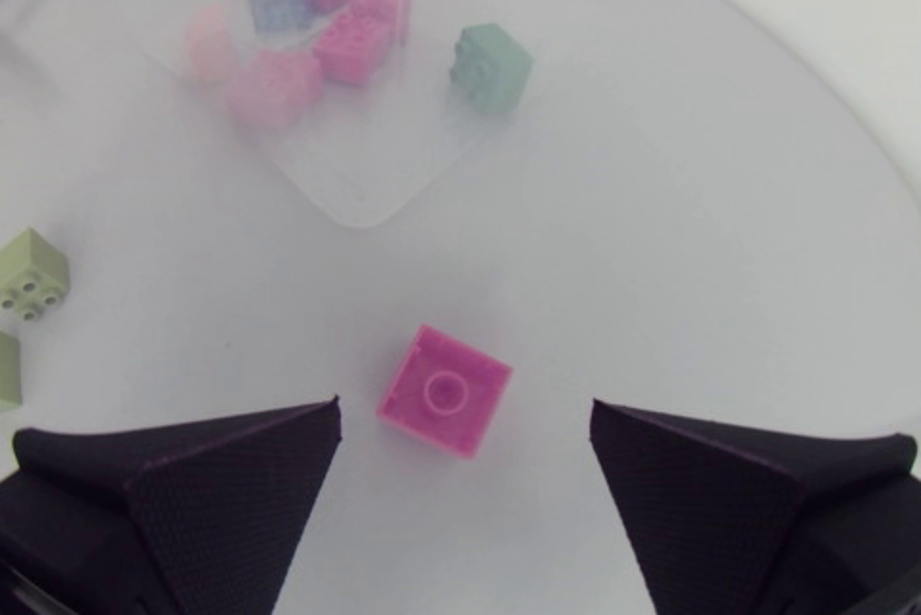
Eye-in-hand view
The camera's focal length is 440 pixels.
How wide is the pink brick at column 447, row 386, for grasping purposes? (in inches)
1.2 inches
